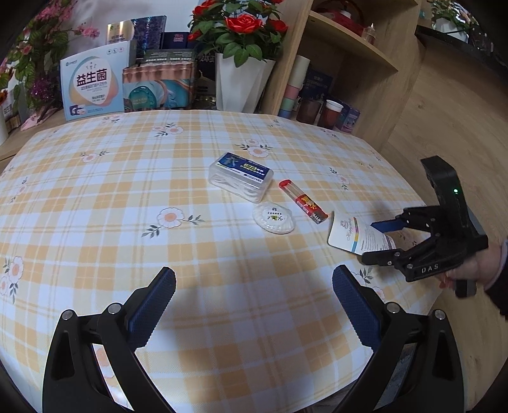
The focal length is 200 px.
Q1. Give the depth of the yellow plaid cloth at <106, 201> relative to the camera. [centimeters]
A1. The camera is separated from the yellow plaid cloth at <106, 201> by 20 centimeters.

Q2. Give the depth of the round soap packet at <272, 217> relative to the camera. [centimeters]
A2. The camera is separated from the round soap packet at <272, 217> by 22 centimeters.

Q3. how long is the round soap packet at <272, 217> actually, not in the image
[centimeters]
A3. Based on the photo, the length of the round soap packet at <272, 217> is estimated at 5 centimeters.

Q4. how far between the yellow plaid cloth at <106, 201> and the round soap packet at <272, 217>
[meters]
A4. The Euclidean distance from the yellow plaid cloth at <106, 201> to the round soap packet at <272, 217> measures 0.21 meters.

